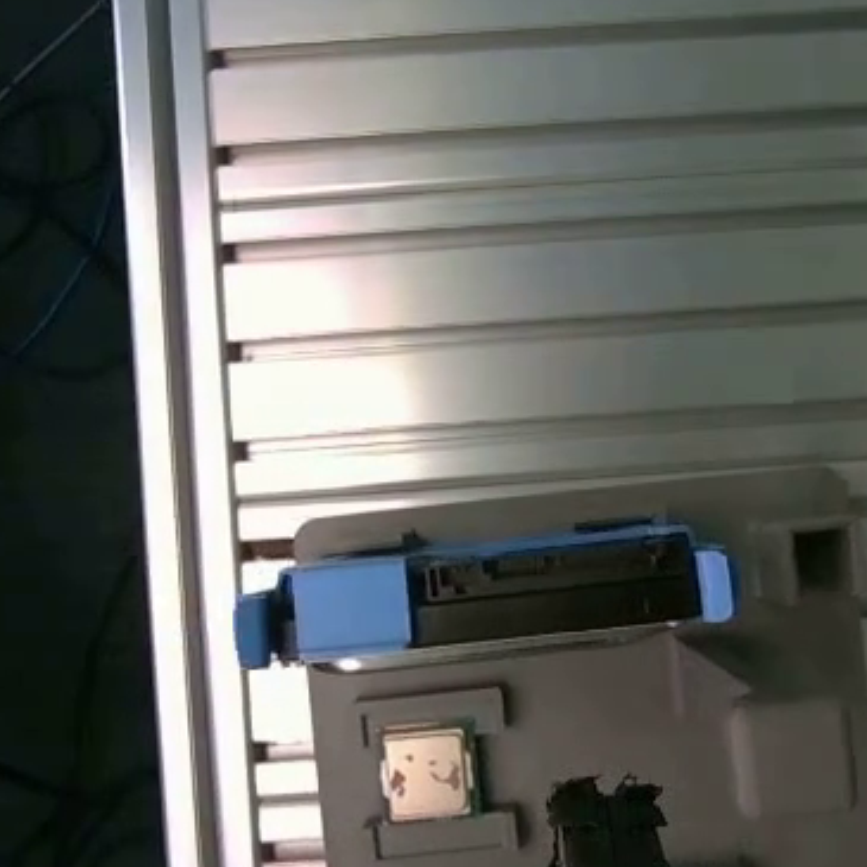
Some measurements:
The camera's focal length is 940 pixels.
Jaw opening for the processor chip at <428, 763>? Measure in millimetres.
34 mm
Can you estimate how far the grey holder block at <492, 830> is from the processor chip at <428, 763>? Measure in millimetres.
35 mm
